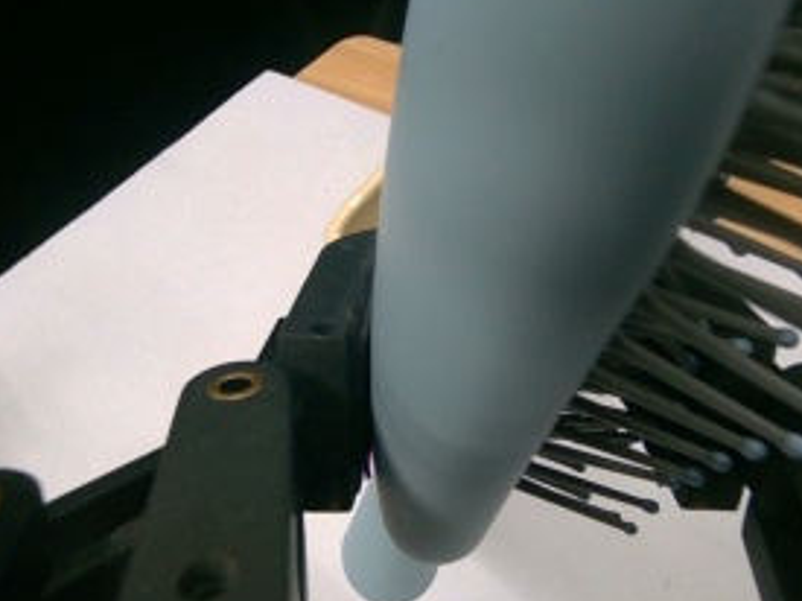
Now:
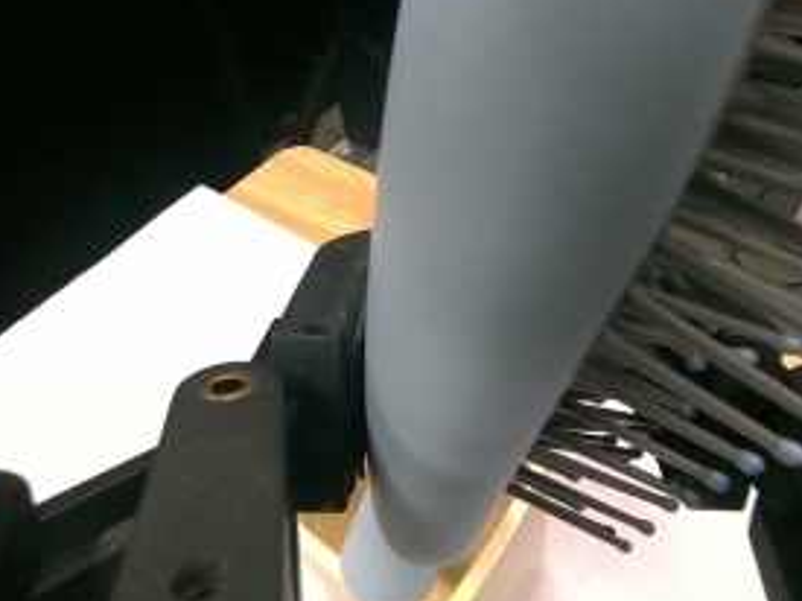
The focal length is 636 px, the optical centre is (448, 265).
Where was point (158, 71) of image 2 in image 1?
[231, 10]
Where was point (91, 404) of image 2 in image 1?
[182, 241]
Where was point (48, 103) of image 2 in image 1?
[134, 42]
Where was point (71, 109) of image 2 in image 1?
[155, 47]
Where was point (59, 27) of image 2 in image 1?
out of view
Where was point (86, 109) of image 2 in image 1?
[168, 47]
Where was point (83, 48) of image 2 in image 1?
out of view
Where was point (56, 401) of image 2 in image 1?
[153, 241]
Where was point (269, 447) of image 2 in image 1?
on the gripper
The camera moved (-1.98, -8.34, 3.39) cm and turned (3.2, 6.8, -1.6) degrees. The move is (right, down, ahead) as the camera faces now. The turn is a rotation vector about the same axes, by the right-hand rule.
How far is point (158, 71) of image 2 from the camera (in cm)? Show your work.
Match in image 1: (231, 10)
Lens distortion: small
Without the rotation = (231, 10) rotated by (-3.2, -6.8, 1.6) degrees = (156, 32)
Parallax in y = 32 − 71 = -39 px
Pixels from centre = 32 − 265 = -233 px
Depth = (focal length × move down − pixels from centre × move ahead) ÷ parallax = (636 × (-8.34) − (-233) × 3.39) ÷ (-39) = (-5304.24 − (-789.87)) ÷ (-39) = -4514.37 ÷ (-39) = 115.8 cm
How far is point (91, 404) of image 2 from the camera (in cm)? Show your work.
Match in image 1: (182, 241)
Lens distortion: small
Without the rotation = (182, 241) rotated by (-3.2, -6.8, 1.6) degrees = (89, 267)
Parallax in y = 267 − 404 = -137 px
Pixels from centre = 267 − 265 = 2 px
Depth = (focal length × move down − pixels from centre × move ahead) ÷ parallax = (636 × (-8.34) − 2 × 3.39) ÷ (-137) = (-5304.24 − 6.78) ÷ (-137) = -5311.02 ÷ (-137) = 38.8 cm
